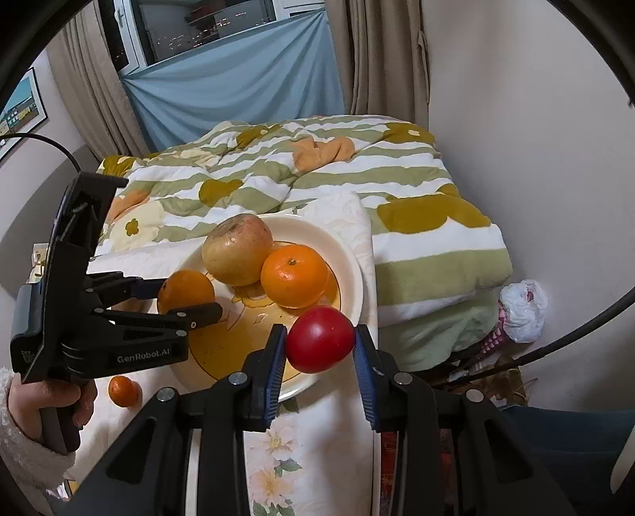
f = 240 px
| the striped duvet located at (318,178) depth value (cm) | 69.1 |
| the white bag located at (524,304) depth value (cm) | 42.7 |
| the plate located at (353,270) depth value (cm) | 20.3 |
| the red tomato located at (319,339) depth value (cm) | 10.6 |
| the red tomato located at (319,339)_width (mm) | 35 |
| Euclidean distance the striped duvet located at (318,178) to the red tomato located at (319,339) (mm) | 660 |
